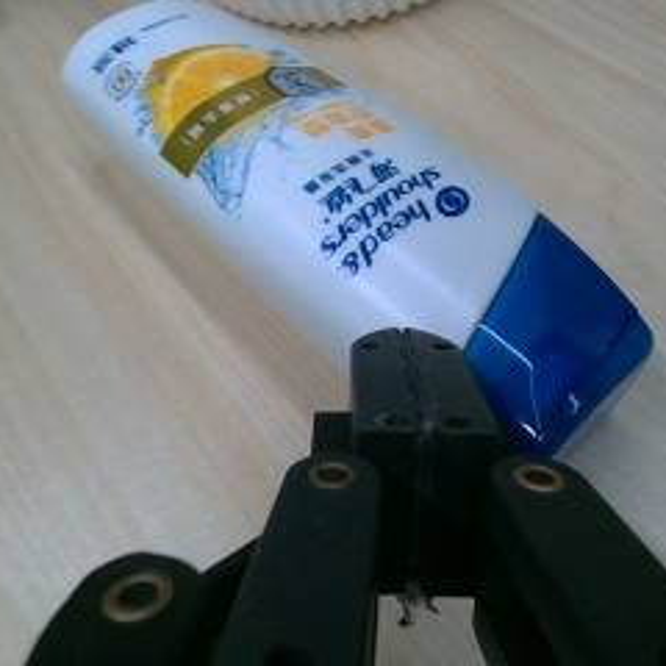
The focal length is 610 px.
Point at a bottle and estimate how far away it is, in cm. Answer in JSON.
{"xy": [376, 231], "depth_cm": 12.2}
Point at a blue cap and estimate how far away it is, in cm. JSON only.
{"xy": [559, 342], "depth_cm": 9.2}
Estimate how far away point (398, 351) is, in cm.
9.3
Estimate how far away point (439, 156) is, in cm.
12.8
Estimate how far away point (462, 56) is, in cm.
19.6
